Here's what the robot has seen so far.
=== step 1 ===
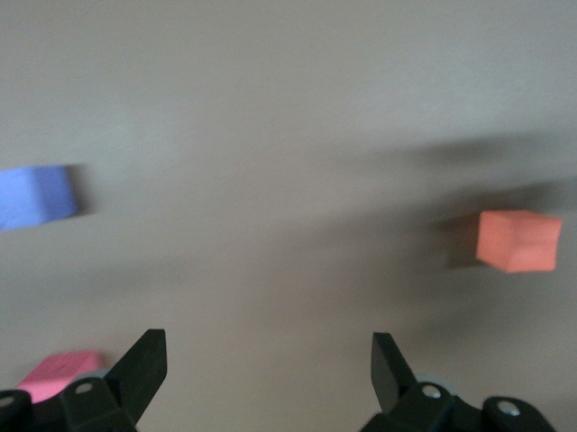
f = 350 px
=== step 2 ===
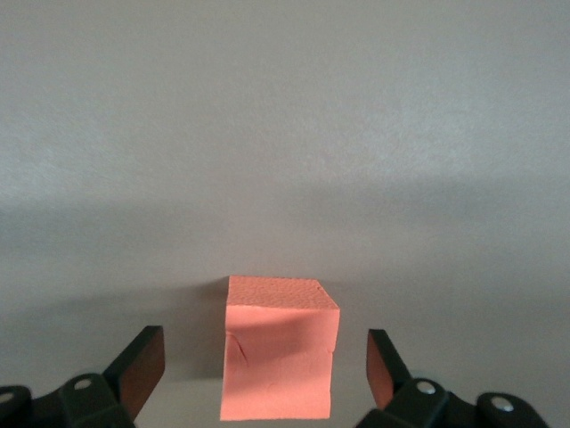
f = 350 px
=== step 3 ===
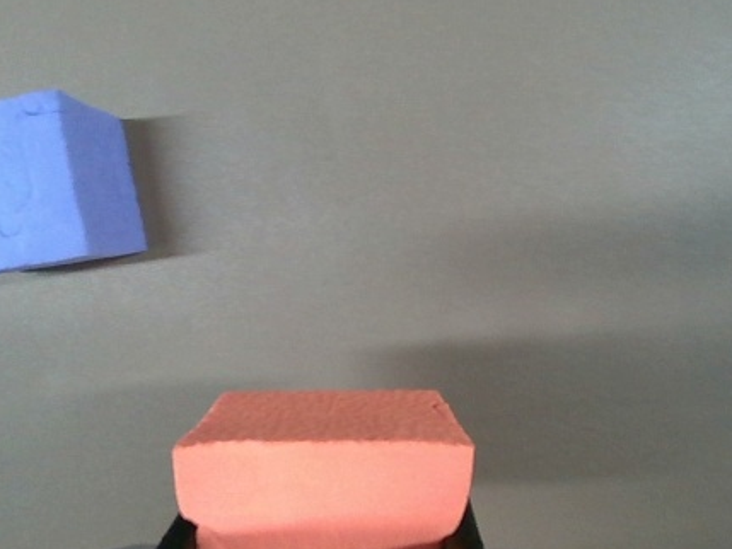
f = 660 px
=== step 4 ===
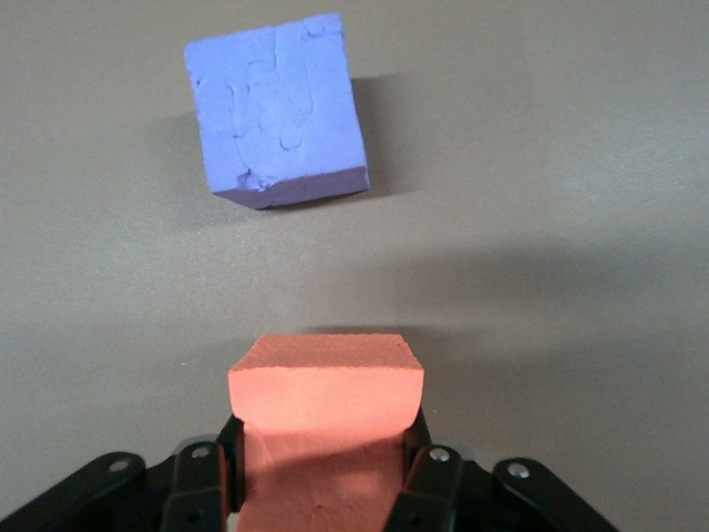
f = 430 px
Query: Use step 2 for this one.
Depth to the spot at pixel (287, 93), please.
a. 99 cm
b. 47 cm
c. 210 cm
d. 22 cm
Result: d
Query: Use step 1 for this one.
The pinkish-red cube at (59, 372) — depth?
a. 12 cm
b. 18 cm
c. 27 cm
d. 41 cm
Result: d
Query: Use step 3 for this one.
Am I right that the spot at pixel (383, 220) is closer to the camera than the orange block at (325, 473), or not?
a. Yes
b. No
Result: b
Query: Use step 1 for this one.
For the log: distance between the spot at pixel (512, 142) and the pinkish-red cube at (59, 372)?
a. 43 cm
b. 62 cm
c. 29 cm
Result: b
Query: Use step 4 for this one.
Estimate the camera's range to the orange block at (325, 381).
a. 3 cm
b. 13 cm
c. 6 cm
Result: b
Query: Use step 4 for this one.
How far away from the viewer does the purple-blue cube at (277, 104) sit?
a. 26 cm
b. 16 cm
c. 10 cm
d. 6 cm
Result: b
